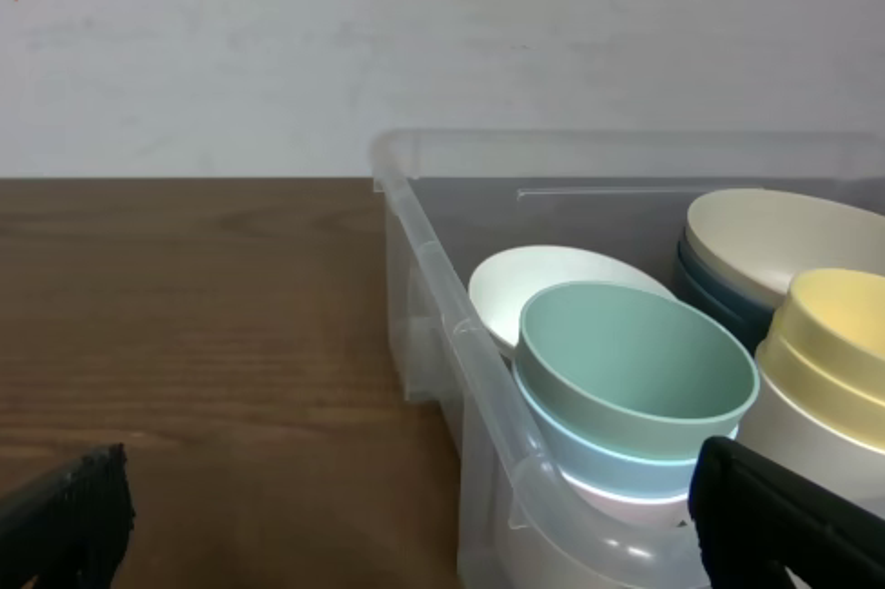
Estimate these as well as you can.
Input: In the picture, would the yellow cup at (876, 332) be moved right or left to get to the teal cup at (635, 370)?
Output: Left
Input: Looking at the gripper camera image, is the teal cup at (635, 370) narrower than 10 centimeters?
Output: Yes
